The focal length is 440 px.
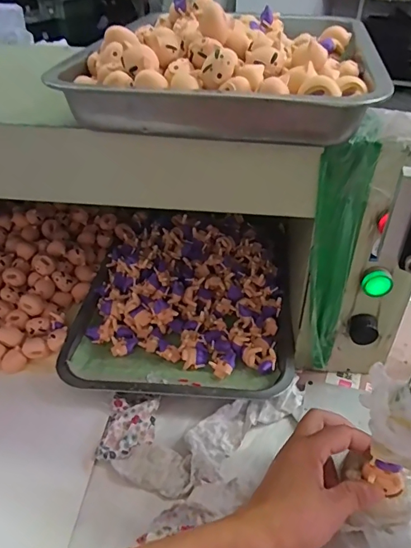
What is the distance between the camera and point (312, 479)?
0.331 meters

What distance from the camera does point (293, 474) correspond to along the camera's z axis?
33.8 centimetres

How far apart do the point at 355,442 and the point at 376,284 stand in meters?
0.146

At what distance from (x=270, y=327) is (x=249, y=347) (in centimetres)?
4.6

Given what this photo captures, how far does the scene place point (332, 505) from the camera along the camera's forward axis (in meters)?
0.333

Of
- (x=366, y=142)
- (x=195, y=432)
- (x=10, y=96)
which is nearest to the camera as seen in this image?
(x=366, y=142)

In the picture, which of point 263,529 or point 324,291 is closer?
point 263,529

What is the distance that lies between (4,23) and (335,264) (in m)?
1.389

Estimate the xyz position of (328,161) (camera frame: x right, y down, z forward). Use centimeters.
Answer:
(10.0, -9.2, 36.1)

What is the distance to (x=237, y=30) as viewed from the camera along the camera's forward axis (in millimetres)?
363

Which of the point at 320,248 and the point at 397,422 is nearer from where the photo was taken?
the point at 397,422

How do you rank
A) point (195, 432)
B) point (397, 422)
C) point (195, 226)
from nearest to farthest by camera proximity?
1. point (397, 422)
2. point (195, 432)
3. point (195, 226)

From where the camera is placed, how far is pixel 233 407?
1.579 ft

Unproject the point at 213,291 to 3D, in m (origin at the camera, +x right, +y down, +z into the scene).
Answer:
(0.010, 0.023, 0.573)

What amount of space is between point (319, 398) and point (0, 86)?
4.871 feet

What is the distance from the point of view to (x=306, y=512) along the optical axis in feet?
1.032

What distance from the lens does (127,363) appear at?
1.711 ft

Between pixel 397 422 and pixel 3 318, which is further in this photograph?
pixel 3 318

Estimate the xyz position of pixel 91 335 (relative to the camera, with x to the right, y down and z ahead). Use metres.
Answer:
(-0.138, 0.074, 0.540)

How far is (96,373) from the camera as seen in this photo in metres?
0.510

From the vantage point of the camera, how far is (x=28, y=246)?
612 mm

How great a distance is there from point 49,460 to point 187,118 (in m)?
0.368

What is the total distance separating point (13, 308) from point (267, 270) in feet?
1.092
